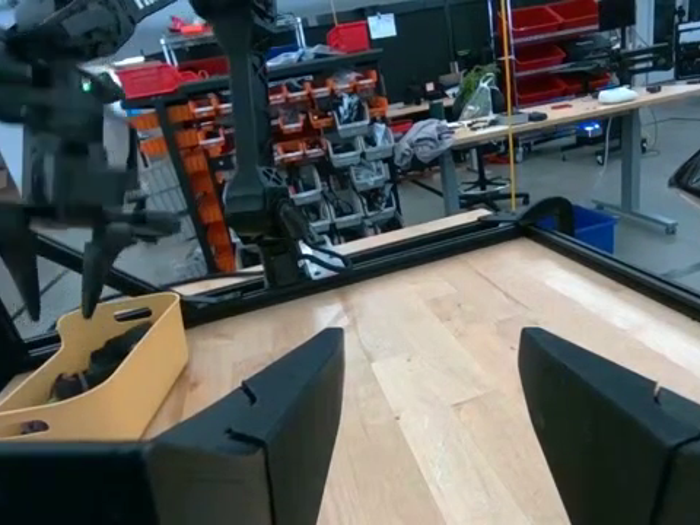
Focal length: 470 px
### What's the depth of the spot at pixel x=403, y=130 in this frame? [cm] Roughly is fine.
238cm

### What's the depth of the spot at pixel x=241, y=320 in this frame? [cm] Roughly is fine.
63cm

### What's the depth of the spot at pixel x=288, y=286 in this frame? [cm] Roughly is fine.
66cm

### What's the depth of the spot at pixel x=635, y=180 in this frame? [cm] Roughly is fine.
273cm

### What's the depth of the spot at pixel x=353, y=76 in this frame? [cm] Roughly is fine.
207cm

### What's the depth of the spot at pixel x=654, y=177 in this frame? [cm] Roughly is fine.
341cm

